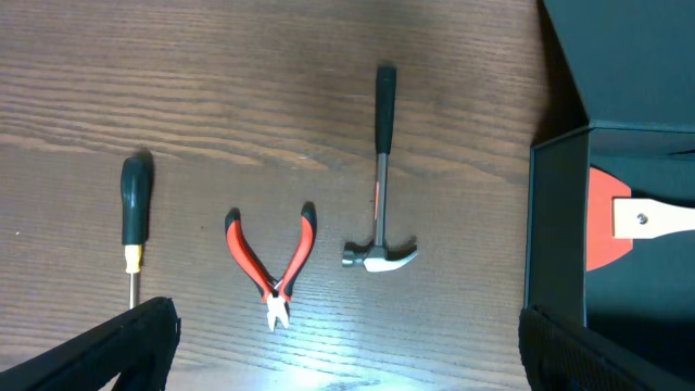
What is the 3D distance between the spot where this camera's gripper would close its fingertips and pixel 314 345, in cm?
23.7

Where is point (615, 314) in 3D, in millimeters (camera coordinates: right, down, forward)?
(234, 105, 308)

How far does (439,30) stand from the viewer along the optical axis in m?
0.33

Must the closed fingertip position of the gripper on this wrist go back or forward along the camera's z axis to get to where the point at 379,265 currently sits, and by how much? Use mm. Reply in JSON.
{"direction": "forward", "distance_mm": 210}

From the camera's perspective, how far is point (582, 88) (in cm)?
25.1

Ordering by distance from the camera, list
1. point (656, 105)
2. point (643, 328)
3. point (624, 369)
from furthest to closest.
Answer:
point (643, 328) → point (656, 105) → point (624, 369)

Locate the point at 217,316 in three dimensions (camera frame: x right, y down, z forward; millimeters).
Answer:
(-117, 107, 311)

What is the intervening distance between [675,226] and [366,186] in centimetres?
26.3

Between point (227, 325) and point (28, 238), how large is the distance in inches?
7.75

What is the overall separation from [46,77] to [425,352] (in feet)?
1.40

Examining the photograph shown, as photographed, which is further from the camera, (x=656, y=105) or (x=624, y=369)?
(x=656, y=105)

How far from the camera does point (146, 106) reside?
322mm

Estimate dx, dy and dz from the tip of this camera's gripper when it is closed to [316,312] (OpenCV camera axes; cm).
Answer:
(-2.8, 6.9, 21.6)

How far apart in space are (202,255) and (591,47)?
36.9cm

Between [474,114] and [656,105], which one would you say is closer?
[656,105]

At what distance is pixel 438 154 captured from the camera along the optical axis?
0.32 metres

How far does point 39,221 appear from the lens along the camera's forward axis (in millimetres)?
316

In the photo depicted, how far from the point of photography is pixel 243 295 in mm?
312

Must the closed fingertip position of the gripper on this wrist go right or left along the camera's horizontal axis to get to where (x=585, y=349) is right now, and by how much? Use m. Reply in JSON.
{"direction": "right", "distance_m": 0.048}

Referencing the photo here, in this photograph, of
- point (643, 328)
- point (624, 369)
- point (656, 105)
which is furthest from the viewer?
point (643, 328)

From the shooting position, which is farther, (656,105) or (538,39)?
(538,39)

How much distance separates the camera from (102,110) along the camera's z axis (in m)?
0.32

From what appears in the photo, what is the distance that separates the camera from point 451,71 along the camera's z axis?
0.32m

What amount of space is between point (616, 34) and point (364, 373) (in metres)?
0.36

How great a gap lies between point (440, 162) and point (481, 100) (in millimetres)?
69

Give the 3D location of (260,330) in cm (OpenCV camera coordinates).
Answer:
(-7.9, 11.9, 31.0)

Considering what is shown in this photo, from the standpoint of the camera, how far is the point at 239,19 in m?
0.33
